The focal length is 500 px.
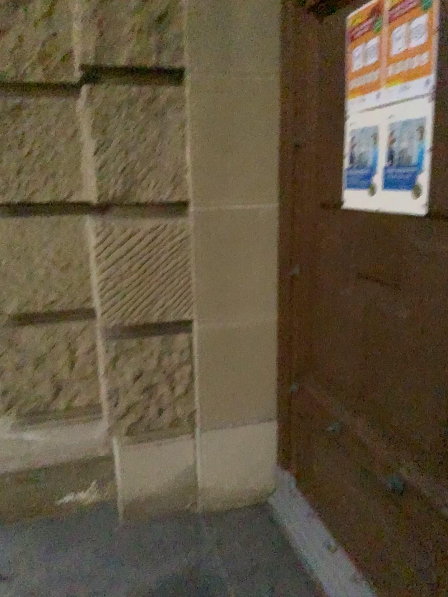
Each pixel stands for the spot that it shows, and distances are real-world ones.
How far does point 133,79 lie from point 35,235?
833mm

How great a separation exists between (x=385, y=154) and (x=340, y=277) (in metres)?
0.48

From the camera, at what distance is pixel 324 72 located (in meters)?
1.77

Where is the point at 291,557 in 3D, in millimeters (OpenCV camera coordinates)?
(286, 1107, 2068)

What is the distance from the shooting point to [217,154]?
202 centimetres

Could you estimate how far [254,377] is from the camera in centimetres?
229

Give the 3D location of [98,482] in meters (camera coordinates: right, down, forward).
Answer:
(-0.62, 0.95, 2.46)

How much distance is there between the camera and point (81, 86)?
215cm

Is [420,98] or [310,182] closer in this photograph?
[420,98]

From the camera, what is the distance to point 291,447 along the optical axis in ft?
7.73

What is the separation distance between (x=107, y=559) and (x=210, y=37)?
7.12ft

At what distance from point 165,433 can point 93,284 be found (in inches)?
31.2

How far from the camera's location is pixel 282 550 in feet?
6.93

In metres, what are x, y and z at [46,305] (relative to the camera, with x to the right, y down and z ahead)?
(-0.83, 0.06, 2.34)

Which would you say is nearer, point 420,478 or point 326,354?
point 420,478

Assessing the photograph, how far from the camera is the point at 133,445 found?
7.46ft

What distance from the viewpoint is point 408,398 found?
144cm

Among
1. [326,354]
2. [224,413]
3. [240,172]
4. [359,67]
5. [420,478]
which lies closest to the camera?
[420,478]

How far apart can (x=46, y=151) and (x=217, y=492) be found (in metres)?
1.77

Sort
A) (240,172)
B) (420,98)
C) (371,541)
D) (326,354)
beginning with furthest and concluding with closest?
(240,172), (326,354), (371,541), (420,98)

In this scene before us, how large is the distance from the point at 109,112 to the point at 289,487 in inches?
73.0

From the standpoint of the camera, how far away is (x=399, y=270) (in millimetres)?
1451

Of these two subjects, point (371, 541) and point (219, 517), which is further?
point (219, 517)
